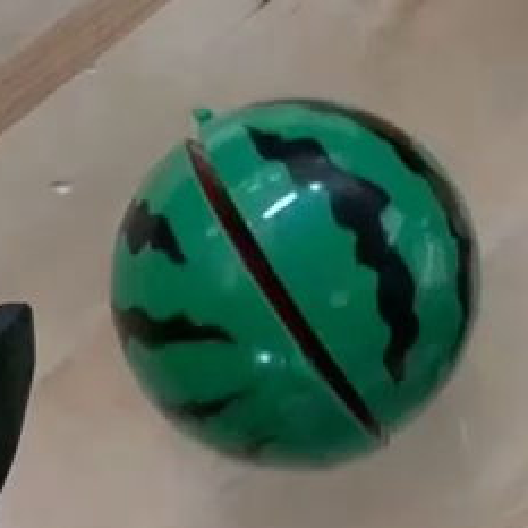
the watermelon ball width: 2 inches
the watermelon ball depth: 4 inches
